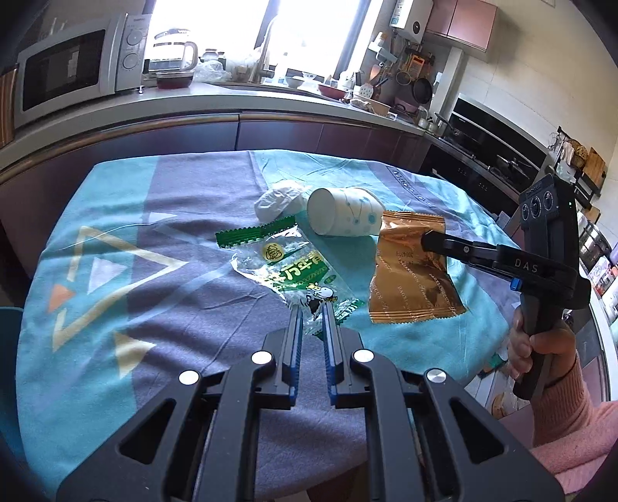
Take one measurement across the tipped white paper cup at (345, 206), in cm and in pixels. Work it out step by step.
True size ≈ 5.6 cm
Endpoints: (345, 187), (345, 236)
Size in pixels = 236 - 187 = 49 px
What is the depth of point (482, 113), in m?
1.315
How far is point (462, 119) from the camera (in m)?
1.461
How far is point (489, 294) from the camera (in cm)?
28.4
